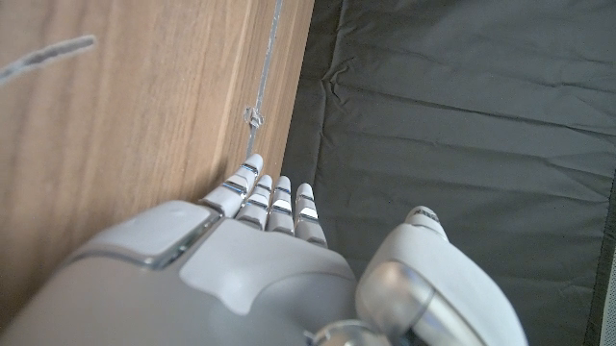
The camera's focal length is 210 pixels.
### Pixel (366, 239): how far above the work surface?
around 0.236 m

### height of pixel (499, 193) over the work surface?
around 0.535 m

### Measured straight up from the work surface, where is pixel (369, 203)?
around 0.225 m

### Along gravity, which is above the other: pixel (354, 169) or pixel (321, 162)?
pixel (354, 169)

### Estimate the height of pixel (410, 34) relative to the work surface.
around 0.251 m

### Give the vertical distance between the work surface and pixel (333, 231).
around 0.152 m

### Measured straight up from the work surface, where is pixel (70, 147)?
around 0.000 m

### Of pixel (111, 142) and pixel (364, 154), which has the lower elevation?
pixel (111, 142)

